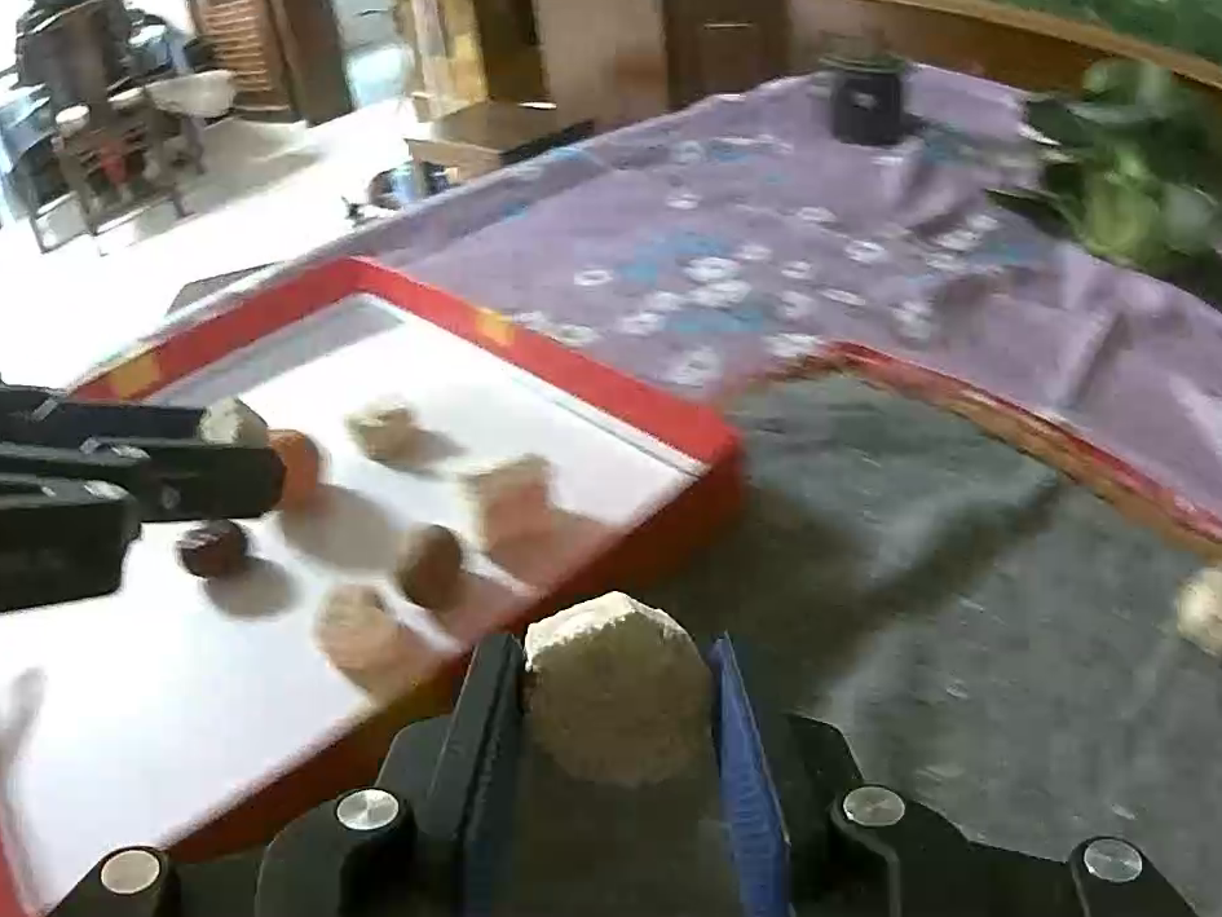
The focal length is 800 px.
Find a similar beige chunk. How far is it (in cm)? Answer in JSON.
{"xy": [618, 690], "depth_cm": 10.6}
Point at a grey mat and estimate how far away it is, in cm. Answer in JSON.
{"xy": [984, 638], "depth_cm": 21.7}
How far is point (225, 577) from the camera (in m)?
0.25
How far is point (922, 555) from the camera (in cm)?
24.0
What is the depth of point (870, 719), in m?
0.20
